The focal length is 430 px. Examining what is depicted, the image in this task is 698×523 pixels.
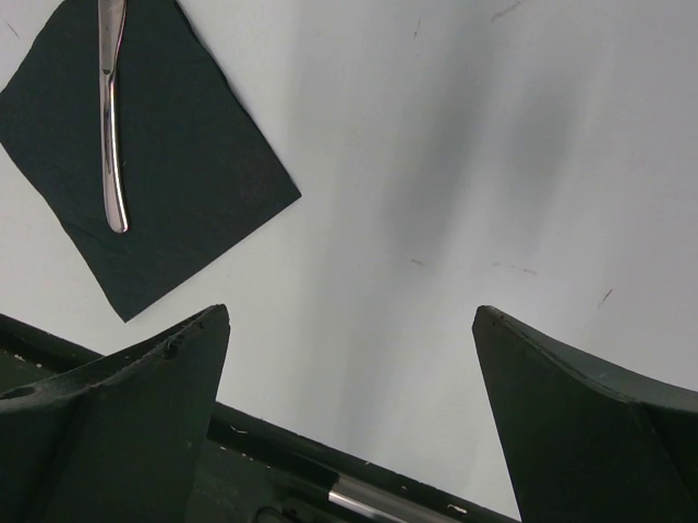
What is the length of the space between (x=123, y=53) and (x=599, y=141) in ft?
0.964

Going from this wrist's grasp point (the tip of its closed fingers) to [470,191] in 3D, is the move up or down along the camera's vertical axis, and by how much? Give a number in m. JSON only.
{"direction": "up", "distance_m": 0.057}

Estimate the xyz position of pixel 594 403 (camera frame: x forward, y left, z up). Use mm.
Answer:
(75, -43, -25)

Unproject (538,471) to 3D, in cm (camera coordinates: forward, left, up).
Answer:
(9.9, -4.3, -4.9)

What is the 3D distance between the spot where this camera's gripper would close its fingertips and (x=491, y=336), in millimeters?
47

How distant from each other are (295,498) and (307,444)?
2.12 inches

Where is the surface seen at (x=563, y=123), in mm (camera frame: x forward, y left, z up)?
(212, -105, 71)

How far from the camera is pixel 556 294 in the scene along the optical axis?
0.238m

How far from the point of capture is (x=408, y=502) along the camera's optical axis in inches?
12.64

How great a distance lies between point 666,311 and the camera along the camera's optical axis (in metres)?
0.222

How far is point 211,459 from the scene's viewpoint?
37.0 centimetres

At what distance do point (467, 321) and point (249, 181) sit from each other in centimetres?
16.5

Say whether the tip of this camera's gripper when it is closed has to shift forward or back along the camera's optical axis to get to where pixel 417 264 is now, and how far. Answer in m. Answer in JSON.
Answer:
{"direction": "forward", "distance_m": 0.109}

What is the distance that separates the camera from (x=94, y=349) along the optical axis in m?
0.383

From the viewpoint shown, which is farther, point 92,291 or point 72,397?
point 92,291

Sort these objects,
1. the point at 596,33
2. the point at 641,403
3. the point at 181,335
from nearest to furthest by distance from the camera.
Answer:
1. the point at 641,403
2. the point at 181,335
3. the point at 596,33

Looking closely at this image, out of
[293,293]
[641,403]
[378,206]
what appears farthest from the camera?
[293,293]

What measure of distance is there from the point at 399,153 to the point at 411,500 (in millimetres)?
256

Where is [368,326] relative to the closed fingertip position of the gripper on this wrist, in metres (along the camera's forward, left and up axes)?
(0.133, -0.011, -0.024)

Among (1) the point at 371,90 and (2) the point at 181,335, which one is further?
(1) the point at 371,90

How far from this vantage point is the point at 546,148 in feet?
0.714

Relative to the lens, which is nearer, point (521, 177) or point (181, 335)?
point (181, 335)

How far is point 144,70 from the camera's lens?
278 millimetres

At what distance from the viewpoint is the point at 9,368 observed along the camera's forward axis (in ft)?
1.411

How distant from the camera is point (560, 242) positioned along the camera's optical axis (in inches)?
9.01

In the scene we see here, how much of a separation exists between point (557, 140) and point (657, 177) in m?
0.050

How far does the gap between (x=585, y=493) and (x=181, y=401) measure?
9.3 cm
